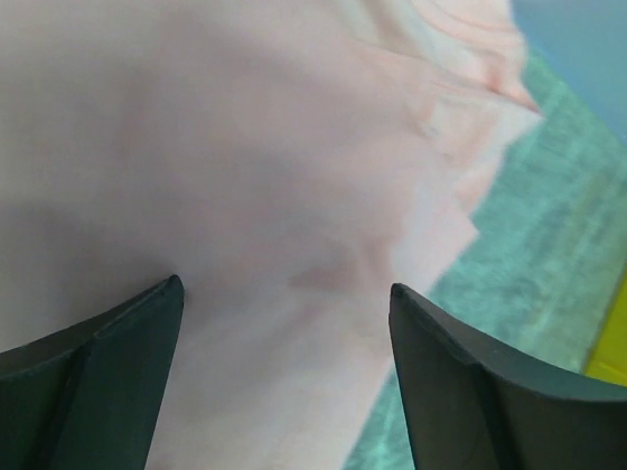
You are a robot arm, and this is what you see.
(1) Looking at this photo, what's the depth of the yellow tray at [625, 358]?
Solution: 0.418 m.
(2) What lateral correction lines the TCP up with the yellow tray?
Solution: Right: 0.317 m.
(3) In gripper-forward terms, how far away is the pink cloth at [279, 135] from the tips?
Solution: 0.052 m.
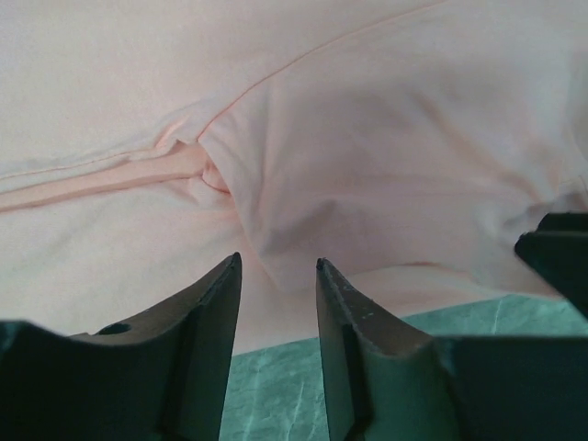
(4) Looking at this photo, what's the depth of the pink cloth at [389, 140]?
Solution: 0.199 m.
(5) What lateral correction lines the TCP up with the pink cloth?
Solution: Right: 0.058 m.
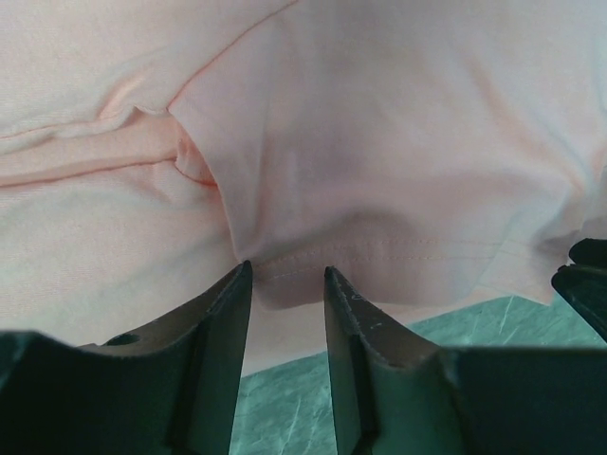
(6) Looking at this photo, what's the depth of the pink cloth at [412, 144]?
Solution: 0.156 m.
(7) What lateral correction lines the TCP up with the pink cloth at [412, 144]?
Solution: Right: 0.051 m.
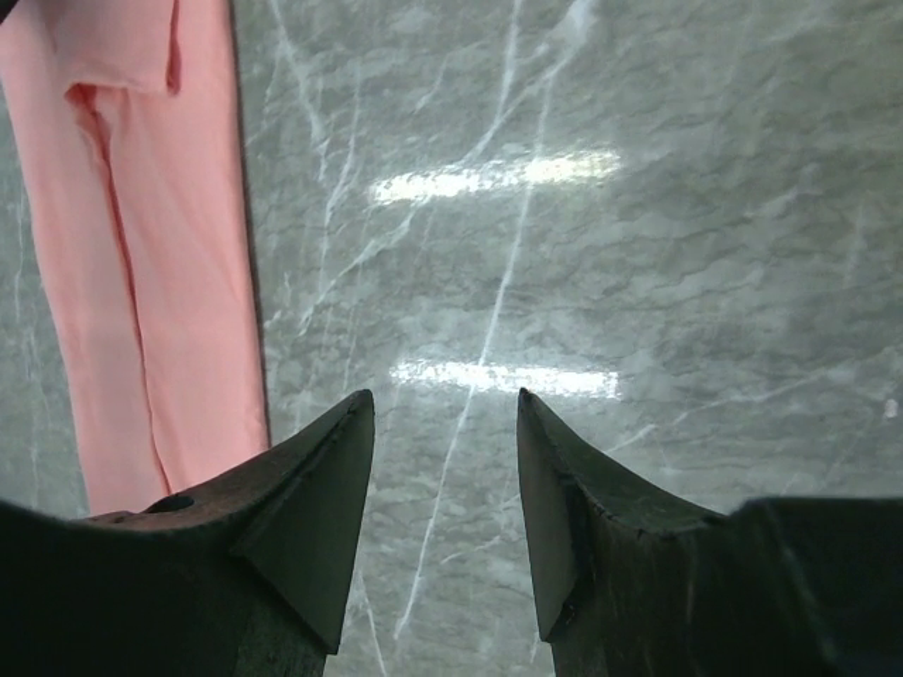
(8) Looking at this photo, what's the depth of the pink cloth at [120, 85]?
Solution: 0.346 m.
(9) What lateral correction lines the TCP up with the pink cloth?
Solution: Left: 0.213 m.
